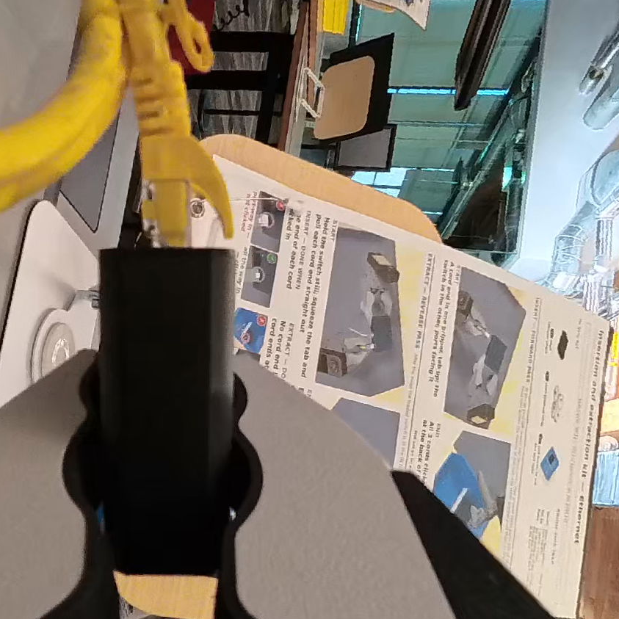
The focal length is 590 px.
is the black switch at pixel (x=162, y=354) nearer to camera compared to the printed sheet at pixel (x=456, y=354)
yes
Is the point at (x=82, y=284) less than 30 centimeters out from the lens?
no
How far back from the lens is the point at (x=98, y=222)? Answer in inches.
The camera is 22.6 inches from the point at (x=98, y=222).
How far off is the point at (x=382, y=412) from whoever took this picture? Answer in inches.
Its depth is about 18.5 inches.
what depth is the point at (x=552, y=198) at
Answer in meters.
Roughly 5.770 meters from the viewpoint.
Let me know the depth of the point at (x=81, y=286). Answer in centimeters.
Close to 53.2 centimeters.
